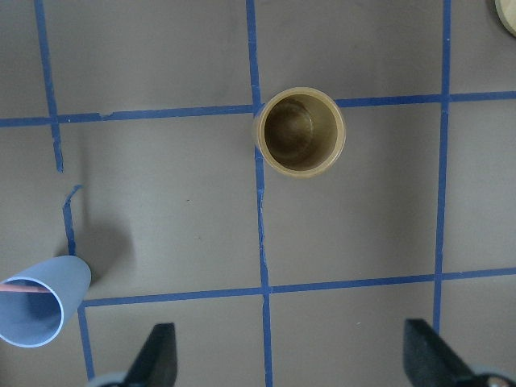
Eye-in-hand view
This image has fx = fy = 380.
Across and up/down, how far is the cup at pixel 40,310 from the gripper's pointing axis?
left by 10.6 inches, then down by 4.3 inches
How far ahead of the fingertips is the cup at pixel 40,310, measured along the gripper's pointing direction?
10.5 inches
